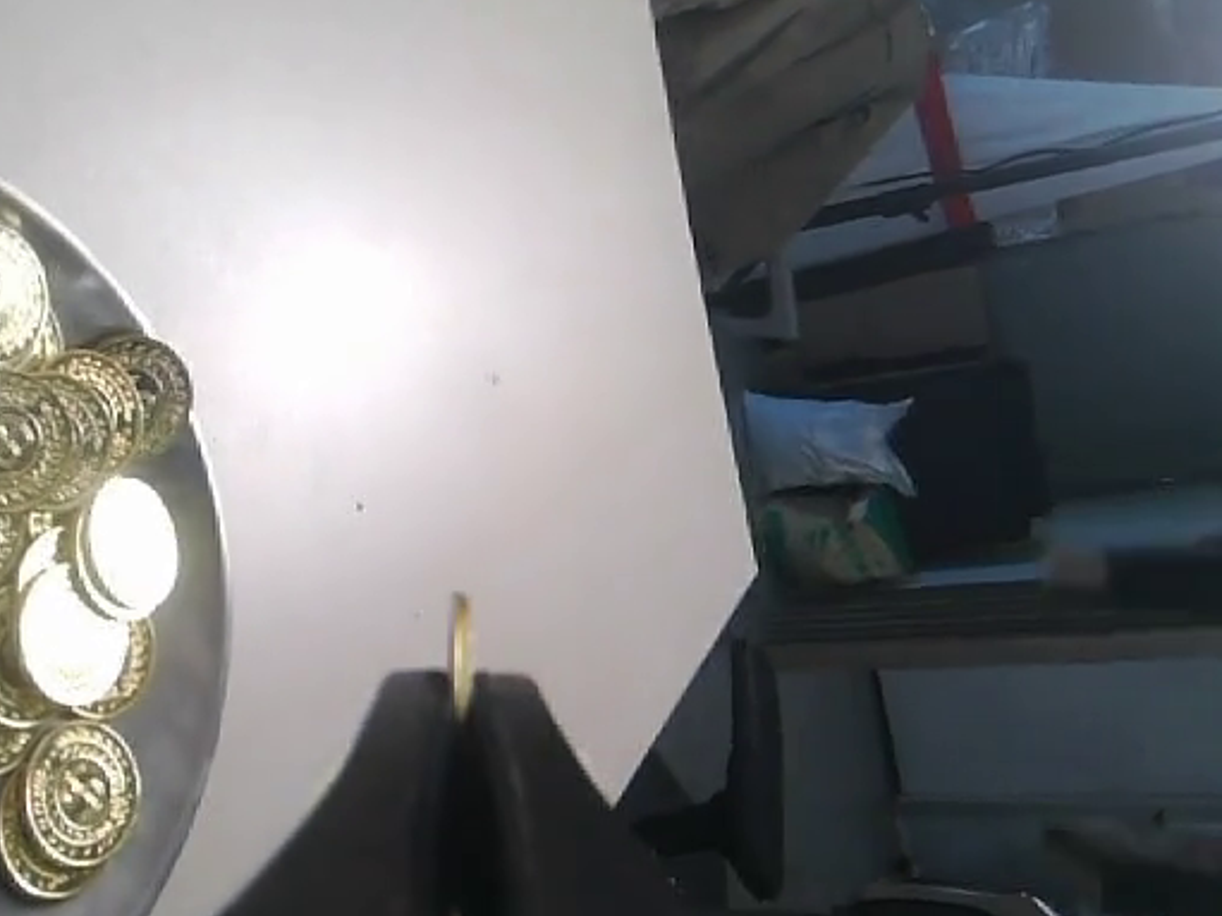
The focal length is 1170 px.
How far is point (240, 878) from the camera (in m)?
0.347
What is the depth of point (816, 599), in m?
3.792
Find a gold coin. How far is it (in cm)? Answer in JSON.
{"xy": [82, 783], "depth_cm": 29.6}
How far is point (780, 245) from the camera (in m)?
1.530
